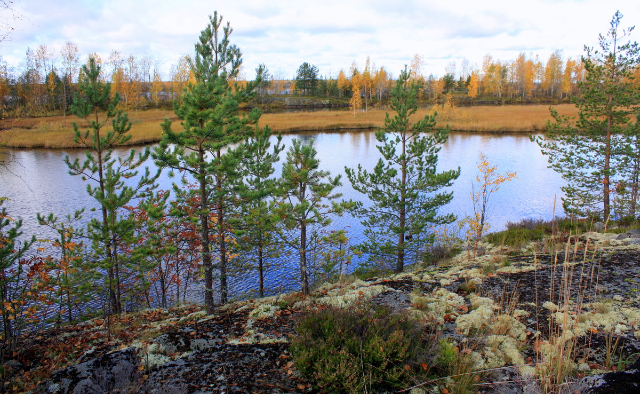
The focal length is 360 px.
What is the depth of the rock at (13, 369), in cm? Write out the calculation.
Endpoints: (2, 368), (22, 367)
Actual size ≈ 31.1 cm
Size in pixels = √((22 − 2)² + (368 − 367)²) = 20 px
Depth = focal length × actual size ÷ size in pixels = 360 × 31.1 ÷ 20 = 559.8 cm
